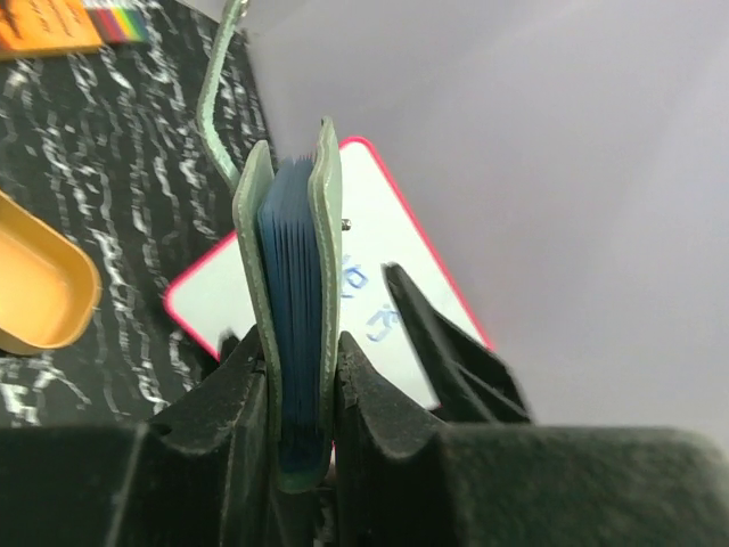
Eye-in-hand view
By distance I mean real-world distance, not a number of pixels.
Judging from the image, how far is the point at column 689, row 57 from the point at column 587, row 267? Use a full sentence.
Between the point at column 689, row 57 and the point at column 587, row 267, the distance is 0.285 metres.
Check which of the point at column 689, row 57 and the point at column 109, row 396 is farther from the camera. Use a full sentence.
Comparing how far the point at column 689, row 57 and the point at column 109, row 396 are from the camera, the farther is the point at column 689, row 57.
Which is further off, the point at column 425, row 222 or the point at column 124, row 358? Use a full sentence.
Measured from the camera, the farther of the point at column 425, row 222 and the point at column 124, row 358 is the point at column 425, row 222.
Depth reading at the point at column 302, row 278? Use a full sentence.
The point at column 302, row 278 sits 0.102 metres from the camera.
